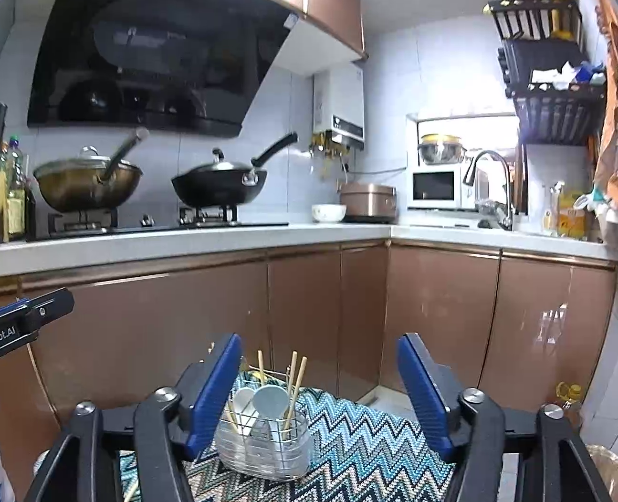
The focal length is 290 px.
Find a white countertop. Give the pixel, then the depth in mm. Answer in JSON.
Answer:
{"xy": [169, 240], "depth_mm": 518}

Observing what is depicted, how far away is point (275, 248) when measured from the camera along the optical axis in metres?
0.725

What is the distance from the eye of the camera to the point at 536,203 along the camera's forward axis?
1.127 m

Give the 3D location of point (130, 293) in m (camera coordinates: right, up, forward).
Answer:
(-0.332, -0.076, 0.469)

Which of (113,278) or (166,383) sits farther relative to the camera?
(166,383)

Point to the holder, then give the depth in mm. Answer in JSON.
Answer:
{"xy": [265, 442], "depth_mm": 316}

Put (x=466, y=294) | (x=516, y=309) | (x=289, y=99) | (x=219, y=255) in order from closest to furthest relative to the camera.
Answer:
1. (x=219, y=255)
2. (x=516, y=309)
3. (x=466, y=294)
4. (x=289, y=99)

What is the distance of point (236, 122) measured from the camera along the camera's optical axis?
113.2 centimetres

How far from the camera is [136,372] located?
475 millimetres

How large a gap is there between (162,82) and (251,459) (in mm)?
1078

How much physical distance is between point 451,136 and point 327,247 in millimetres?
1096

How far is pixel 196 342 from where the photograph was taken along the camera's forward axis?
1.901 ft

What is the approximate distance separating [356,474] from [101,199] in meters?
0.779

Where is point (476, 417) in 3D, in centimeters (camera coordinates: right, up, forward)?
(4.7, -4.7, 6.4)

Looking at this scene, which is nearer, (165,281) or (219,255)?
(165,281)

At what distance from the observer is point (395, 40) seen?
1549mm

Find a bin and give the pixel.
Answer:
(610, 475)

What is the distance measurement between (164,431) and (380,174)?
71.30 inches

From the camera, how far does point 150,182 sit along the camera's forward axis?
3.214ft

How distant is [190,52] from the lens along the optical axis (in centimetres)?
76.2

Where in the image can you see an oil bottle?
(570, 396)
